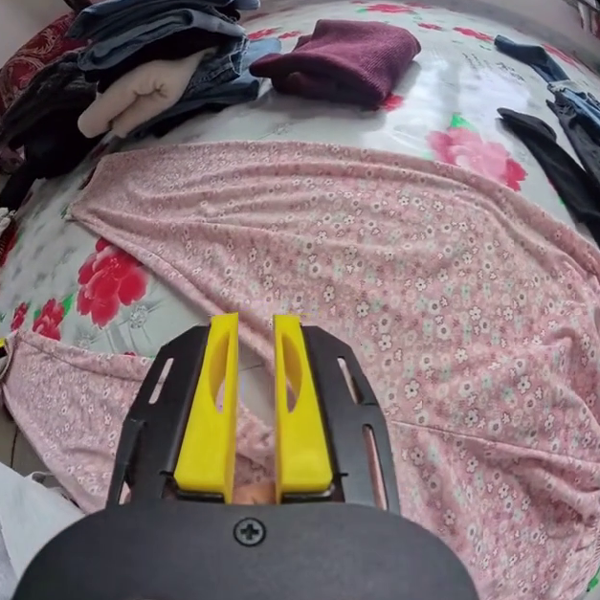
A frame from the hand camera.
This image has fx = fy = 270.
1. Which sits closer to the camera, the spot at pixel [207, 433] or the spot at pixel [79, 390], in this frame?
the spot at pixel [207, 433]
2. Find the real distance, not the image one, between the pink floral pajama pants @ [353, 256] and the spot at pixel [207, 433].
8.9 in
3. Can you tell if the spot at pixel [187, 225] is closer to the camera than the spot at pixel [342, 302]? Return a boolean.
false
